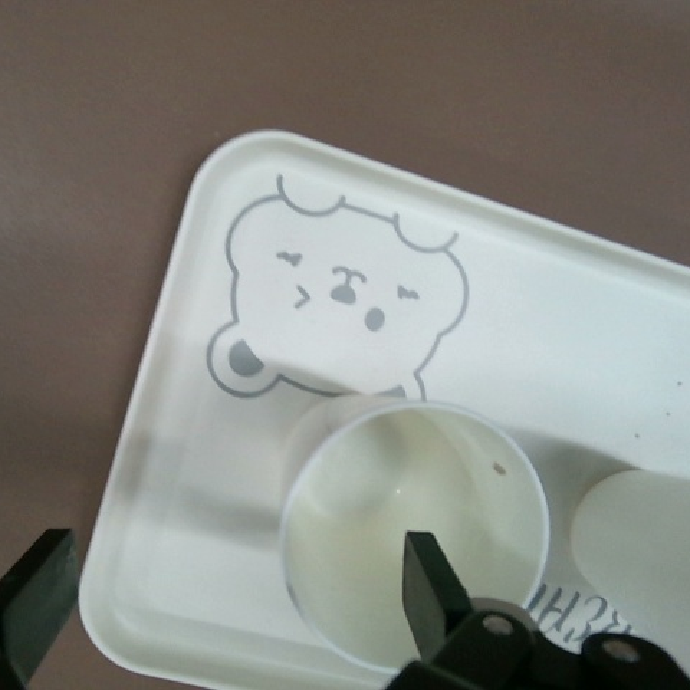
[request] Advance the TCP 5 centimeters along its approach direction: would it remain short of the cup near column 390, row 467? Yes or no?
[reply] Yes
[request] How far does the TCP still need to travel forward to reach the level of the tray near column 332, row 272 (centimeters)?
[reply] 7.0 centimeters
[request] Left/right offset of the tray with respect to the end effector (centimeters)?
[reply] Right: 3.4 centimeters
[request] For a straight-on approach to the cup near column 390, row 467, what lateral and vertical repositioning does the gripper need first (centimeters)?
[reply] Right: 5.9 centimeters, then up: 0.7 centimeters
